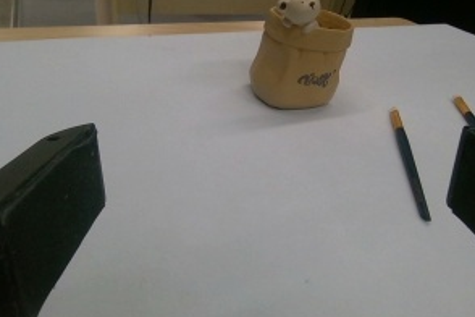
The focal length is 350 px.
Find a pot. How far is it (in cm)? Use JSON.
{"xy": [299, 60], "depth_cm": 29.4}
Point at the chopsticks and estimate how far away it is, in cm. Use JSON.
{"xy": [411, 164], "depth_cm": 27.1}
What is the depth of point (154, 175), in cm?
22.8
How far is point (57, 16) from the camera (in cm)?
235.4
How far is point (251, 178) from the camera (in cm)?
23.8
